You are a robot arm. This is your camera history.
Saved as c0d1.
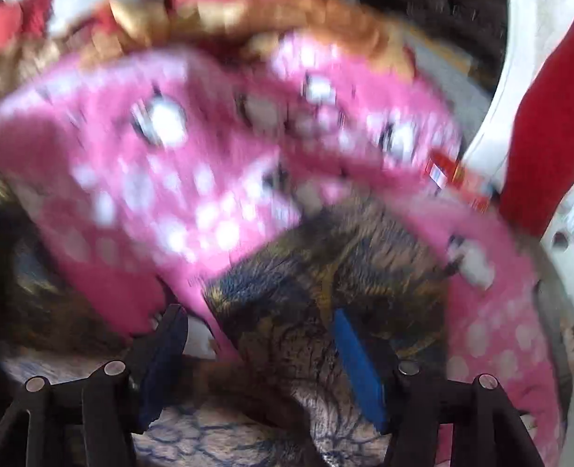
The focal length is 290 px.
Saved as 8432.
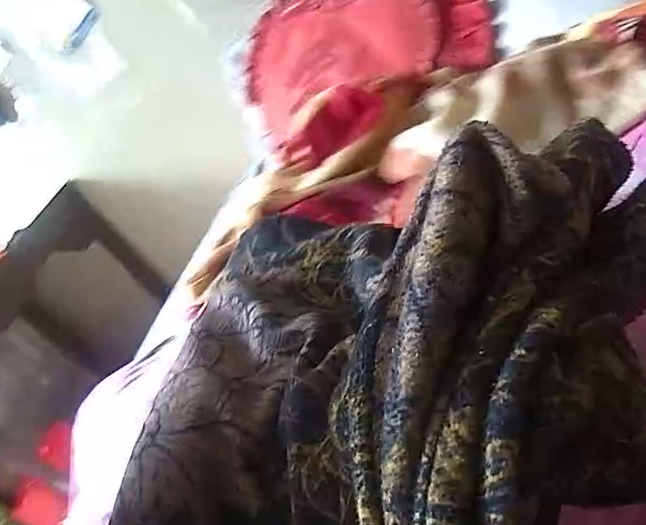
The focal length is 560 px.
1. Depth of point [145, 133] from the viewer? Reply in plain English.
The z-distance from the camera to point [145, 133] is 152.0 cm.
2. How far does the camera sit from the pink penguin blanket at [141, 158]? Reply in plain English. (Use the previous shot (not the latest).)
Relative to the camera, the pink penguin blanket at [141, 158] sits at a depth of 16.0 cm.
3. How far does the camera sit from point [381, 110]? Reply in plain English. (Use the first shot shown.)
From the lens, point [381, 110] is about 28.7 cm away.
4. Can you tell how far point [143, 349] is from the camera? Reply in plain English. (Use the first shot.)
The estimated depth of point [143, 349] from the camera is 7.7 cm.
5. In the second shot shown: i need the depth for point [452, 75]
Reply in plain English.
Along the camera's viewing axis, point [452, 75] is 58.7 cm out.
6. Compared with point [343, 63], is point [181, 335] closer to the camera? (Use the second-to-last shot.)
yep
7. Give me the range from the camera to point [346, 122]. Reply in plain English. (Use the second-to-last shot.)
Measured from the camera, point [346, 122] is 28.6 cm away.
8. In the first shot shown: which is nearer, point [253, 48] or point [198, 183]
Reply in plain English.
Between point [253, 48] and point [198, 183], the lens is nearest to point [198, 183].
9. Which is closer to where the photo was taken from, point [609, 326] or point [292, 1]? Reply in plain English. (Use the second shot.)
Out of point [609, 326] and point [292, 1], closest to the camera is point [609, 326].
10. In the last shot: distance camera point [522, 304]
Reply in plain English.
Point [522, 304] lies at roughly 9.1 cm from the camera.
